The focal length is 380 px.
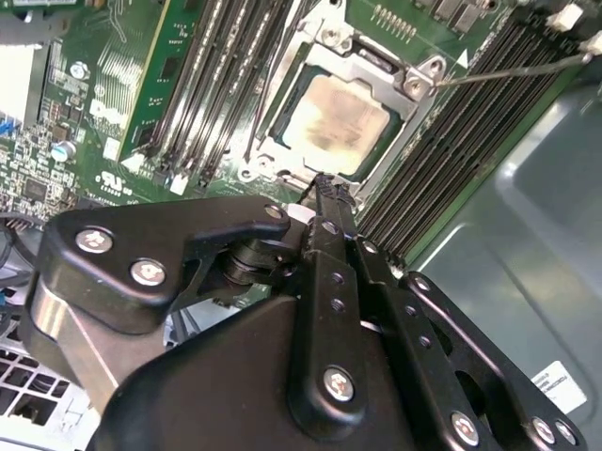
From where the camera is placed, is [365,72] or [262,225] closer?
[262,225]

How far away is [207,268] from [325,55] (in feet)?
0.383

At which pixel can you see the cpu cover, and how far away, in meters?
(362, 64), 0.170 meters

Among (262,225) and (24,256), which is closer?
(262,225)

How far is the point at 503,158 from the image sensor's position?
20.1cm

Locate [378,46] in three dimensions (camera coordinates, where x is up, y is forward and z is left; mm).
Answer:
(81, 169, -36)

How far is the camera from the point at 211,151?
19.6 centimetres

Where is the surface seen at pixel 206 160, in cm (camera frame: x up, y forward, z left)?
(3.4, 19.8, 4.9)

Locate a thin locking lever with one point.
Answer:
[508,70]

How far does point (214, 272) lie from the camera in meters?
0.106

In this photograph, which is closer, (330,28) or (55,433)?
(330,28)

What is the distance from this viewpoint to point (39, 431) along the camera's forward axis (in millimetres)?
203

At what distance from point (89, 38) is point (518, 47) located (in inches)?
7.74

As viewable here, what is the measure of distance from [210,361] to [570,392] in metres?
0.130

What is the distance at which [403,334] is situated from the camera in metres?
0.083

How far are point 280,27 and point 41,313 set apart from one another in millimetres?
148

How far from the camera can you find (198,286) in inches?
3.79

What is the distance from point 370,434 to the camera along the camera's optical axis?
0.208ft

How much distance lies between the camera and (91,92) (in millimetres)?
182
